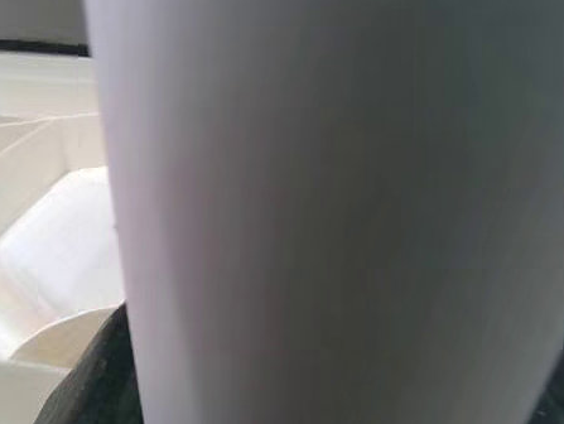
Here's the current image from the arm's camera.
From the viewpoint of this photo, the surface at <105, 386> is 5.9 cm away.
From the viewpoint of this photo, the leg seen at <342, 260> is 4.8 cm away.
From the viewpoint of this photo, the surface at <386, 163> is 4.4 cm away.
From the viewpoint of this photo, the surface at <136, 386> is 6.0 cm away.
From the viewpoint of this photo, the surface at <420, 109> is 4.3 cm away.
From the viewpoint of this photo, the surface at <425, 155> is 4.5 cm away.
